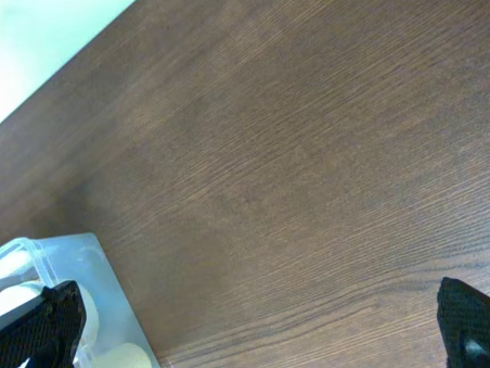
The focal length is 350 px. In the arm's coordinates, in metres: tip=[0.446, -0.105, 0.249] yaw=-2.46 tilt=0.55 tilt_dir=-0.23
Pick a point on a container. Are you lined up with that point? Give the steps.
Container: at (37, 265)
Spot straight below the gripper: (347, 208)
Offset right in the picture ≈ -0.291 m
Offset up in the picture ≈ -0.062 m
Picture right, in the arm's axes = (cos(yaw), sin(yaw)) = (cos(-2.46), sin(-2.46)) = (-0.777, -0.630)
Picture up, in the arm's axes = (-sin(yaw), cos(yaw)) = (0.630, -0.777)
Move = offset right × picture right + offset up × picture up = -0.291 × (-0.777, -0.630) + (-0.062) × (0.630, -0.777) = (0.187, 0.232) m
Goal = tip + move = (0.446, -0.105) + (0.187, 0.232) = (0.633, 0.127) m
Length of the move = √(0.187² + 0.232²) = 0.298 m
Lined up (within 0.02 m)? 0.298 ≥ 0.02, so no
